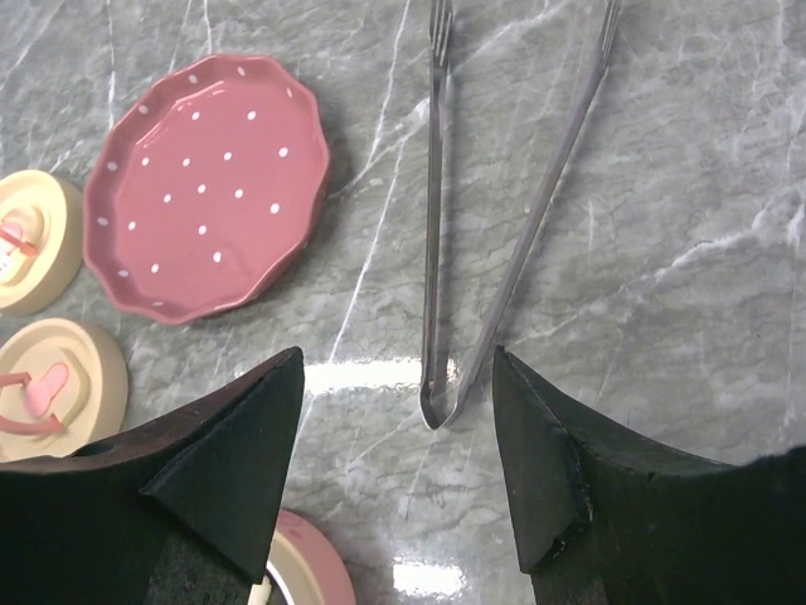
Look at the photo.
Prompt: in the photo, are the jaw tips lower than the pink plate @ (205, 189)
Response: yes

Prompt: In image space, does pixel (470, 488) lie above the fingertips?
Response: no

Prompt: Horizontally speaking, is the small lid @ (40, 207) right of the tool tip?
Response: no

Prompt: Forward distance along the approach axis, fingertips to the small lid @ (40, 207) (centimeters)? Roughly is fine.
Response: 22

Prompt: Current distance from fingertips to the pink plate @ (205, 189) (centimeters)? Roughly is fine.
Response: 26

